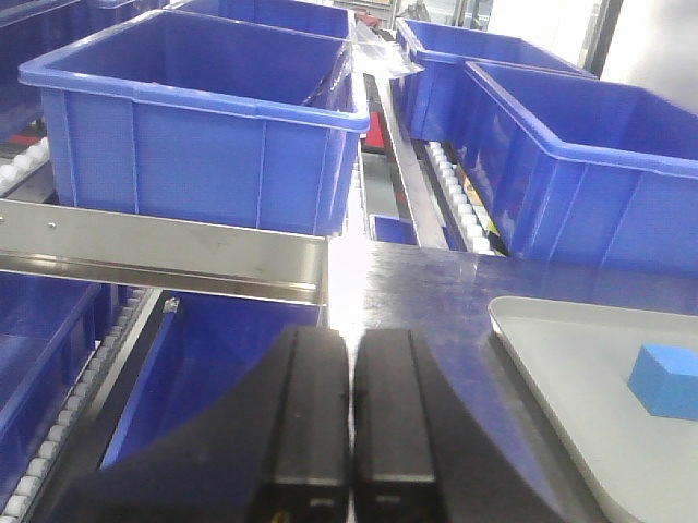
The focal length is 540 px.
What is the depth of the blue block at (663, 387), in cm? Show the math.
Physical span ≈ 4.8 cm
Opposite edges: (663, 345), (663, 416)
Span in the image = 416 - 345 = 71 px
Distance from the camera = focal length × physical span / span in the image = 540 × 4.8 / 71 = 36.5 cm
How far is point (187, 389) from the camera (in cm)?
111.6
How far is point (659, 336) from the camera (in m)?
0.476
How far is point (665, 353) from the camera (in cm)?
37.1
